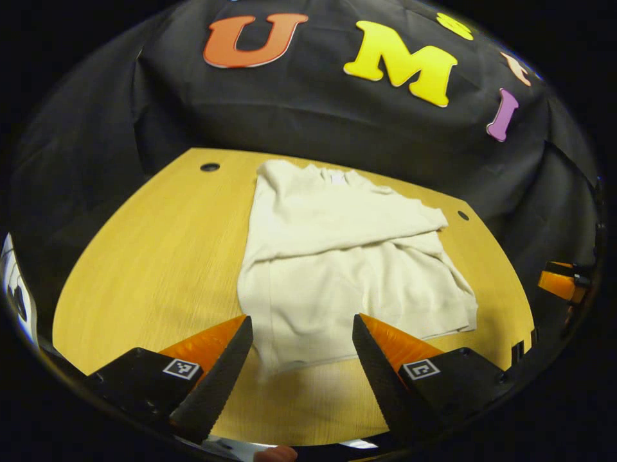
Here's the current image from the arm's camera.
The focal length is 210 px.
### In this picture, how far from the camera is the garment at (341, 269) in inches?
The garment at (341, 269) sits 9.6 in from the camera.

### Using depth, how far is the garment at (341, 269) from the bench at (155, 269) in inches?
Straight-line distance, the garment at (341, 269) to the bench at (155, 269): 9.6 in.

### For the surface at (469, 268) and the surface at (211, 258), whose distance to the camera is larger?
Depth comparison of the surface at (469, 268) and the surface at (211, 258): the farther is the surface at (469, 268).

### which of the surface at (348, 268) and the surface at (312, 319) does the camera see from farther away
Comparing the surface at (312, 319) and the surface at (348, 268), the more distant object is the surface at (348, 268).

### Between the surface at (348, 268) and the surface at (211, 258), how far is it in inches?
The straight-line distance between the surface at (211, 258) and the surface at (348, 268) is 7.0 in.

